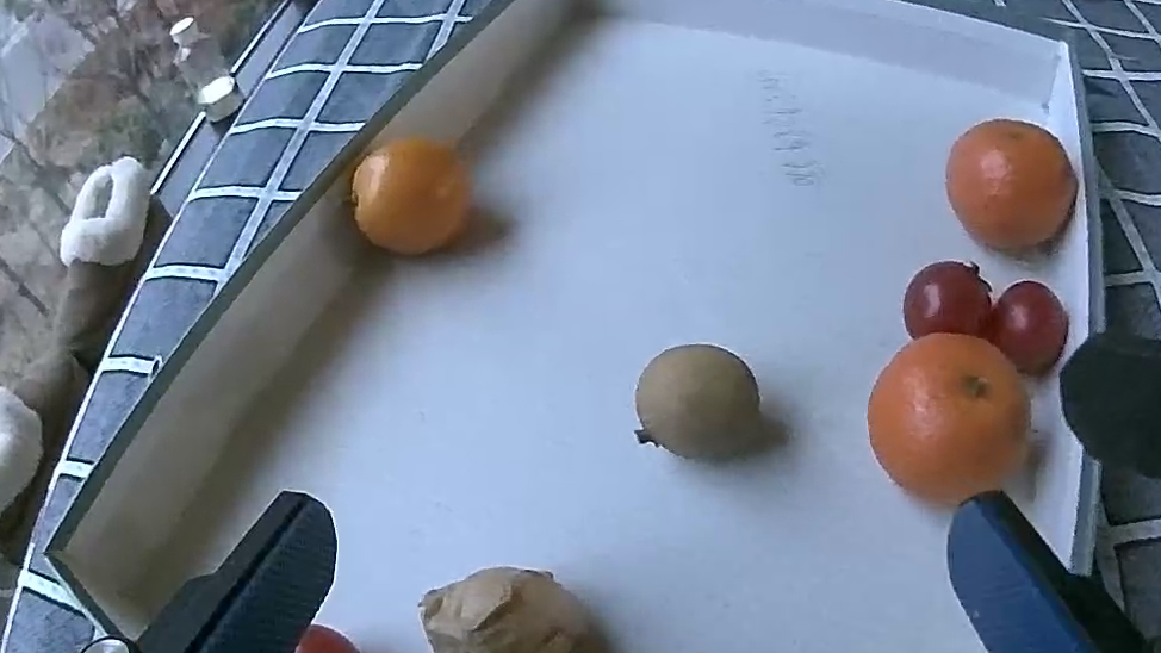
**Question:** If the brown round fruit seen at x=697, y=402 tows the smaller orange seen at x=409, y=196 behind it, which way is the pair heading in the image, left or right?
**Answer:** Right.

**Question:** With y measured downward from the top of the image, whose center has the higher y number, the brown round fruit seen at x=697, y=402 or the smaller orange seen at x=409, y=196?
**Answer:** The brown round fruit.

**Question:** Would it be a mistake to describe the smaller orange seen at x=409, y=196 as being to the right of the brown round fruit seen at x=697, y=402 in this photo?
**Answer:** Yes.

